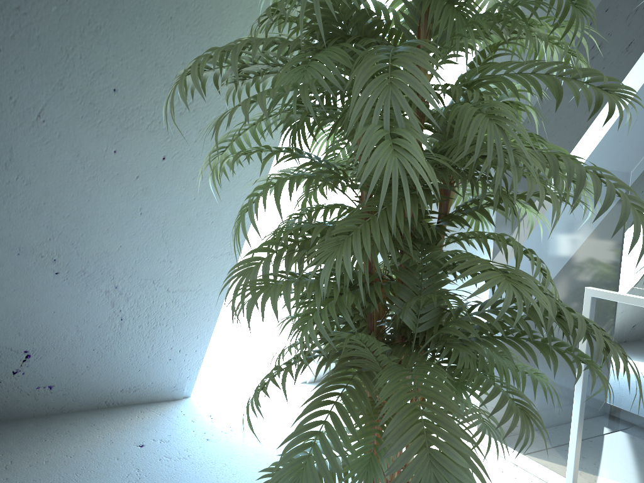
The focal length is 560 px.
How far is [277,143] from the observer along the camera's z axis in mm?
2066

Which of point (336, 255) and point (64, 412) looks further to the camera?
point (64, 412)

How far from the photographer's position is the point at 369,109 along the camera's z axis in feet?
3.02

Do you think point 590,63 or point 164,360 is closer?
point 590,63

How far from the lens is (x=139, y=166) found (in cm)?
192

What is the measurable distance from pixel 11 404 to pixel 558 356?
241cm

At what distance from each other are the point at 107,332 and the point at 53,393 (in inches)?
18.2

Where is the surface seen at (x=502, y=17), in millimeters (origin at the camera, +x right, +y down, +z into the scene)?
(383, -474, 1182)

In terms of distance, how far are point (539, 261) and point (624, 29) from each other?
4.58 ft

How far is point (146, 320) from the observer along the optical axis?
2478 mm

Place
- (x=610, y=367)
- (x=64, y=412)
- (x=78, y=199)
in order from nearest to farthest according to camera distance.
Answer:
(x=78, y=199), (x=610, y=367), (x=64, y=412)

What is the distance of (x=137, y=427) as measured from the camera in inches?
103

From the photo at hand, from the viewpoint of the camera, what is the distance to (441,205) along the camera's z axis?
1.26 metres

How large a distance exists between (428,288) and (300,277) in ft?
0.95

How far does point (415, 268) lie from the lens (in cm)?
121

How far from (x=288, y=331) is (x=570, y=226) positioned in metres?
1.84

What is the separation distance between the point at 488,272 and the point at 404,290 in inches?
12.4

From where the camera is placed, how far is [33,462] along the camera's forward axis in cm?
224

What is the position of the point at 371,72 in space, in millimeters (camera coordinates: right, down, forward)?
(83, -285, 941)

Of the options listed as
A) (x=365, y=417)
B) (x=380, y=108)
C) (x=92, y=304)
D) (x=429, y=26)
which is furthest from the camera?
(x=92, y=304)

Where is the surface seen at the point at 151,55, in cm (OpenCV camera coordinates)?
(-51, -56, 167)

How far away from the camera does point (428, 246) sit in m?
1.25

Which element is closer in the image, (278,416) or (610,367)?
(610,367)
